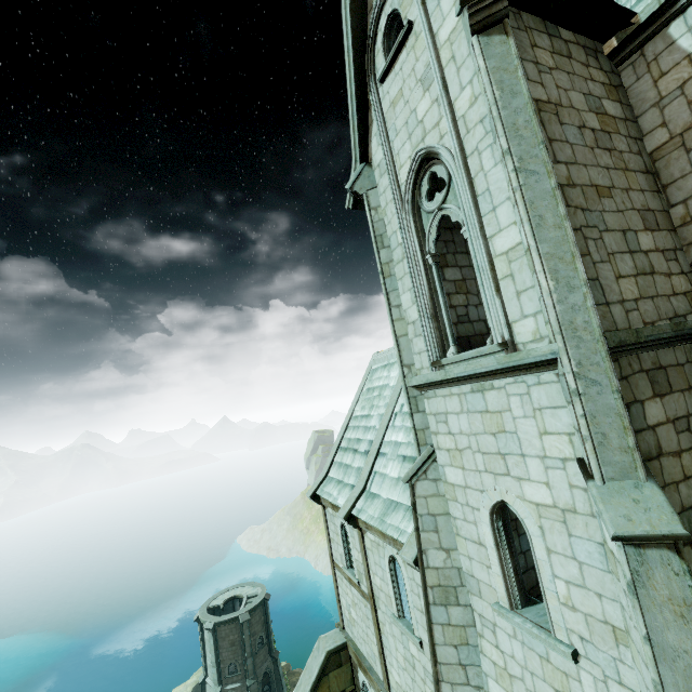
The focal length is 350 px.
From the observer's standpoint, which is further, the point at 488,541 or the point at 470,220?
the point at 488,541

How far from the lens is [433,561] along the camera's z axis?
7.28m

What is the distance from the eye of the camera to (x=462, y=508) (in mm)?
6863

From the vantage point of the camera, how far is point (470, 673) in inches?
268

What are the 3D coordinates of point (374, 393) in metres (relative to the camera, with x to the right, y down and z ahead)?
(1.30, 2.13, 15.64)

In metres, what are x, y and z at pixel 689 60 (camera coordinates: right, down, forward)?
(5.45, -4.54, 5.49)

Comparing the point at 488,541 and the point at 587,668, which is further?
the point at 488,541

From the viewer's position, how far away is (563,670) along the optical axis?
5188mm

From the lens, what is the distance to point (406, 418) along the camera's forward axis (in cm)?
1205

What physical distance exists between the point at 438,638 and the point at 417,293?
7.12 metres

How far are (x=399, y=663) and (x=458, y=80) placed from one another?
1472 cm

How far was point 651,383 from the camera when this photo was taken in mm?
4660

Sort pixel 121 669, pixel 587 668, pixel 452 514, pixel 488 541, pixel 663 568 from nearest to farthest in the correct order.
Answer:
pixel 663 568
pixel 587 668
pixel 488 541
pixel 452 514
pixel 121 669

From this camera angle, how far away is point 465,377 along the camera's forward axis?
620cm

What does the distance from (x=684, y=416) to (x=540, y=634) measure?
154 inches

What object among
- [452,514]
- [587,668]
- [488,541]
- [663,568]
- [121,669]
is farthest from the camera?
[121,669]

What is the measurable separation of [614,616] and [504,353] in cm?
364

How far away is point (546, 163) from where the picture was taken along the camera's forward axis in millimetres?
4625

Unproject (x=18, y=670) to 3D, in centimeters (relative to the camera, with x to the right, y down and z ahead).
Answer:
(-5837, 5799, 6175)

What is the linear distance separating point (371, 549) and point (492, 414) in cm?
796

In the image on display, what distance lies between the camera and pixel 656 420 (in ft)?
14.9

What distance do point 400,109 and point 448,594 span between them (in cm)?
1016

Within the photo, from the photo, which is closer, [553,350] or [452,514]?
[553,350]
